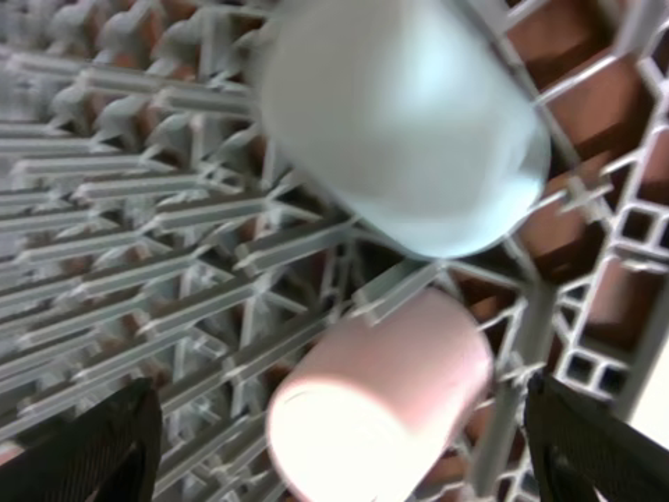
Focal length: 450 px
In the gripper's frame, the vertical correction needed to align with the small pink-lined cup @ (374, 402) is 1.3 inches down.
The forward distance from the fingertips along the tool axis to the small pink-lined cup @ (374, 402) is 1.6 inches.
